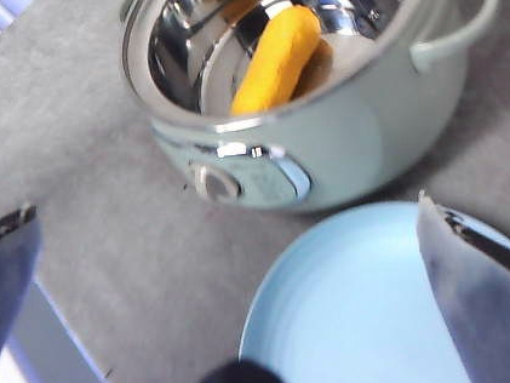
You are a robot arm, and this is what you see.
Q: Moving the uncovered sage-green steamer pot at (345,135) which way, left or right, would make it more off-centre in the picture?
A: right
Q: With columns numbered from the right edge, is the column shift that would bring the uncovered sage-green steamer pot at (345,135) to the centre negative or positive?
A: positive
